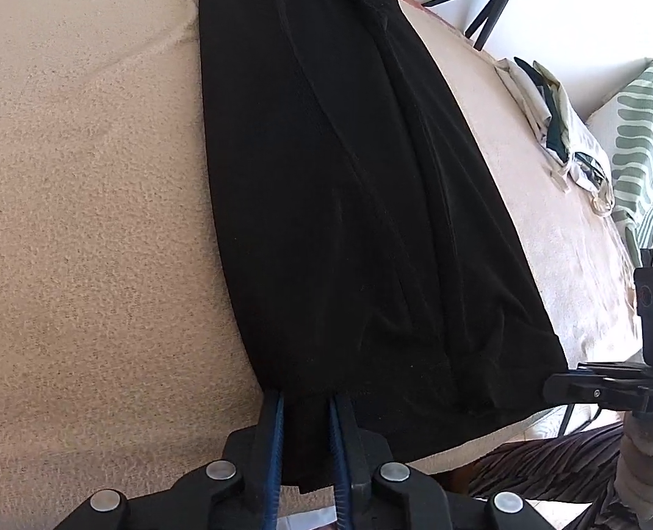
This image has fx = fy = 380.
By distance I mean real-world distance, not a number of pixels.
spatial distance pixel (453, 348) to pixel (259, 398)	10 cm
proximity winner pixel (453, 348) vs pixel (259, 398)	pixel (259, 398)
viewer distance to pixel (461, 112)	31 cm
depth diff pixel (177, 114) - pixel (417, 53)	-17 cm
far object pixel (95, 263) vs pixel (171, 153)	pixel (171, 153)
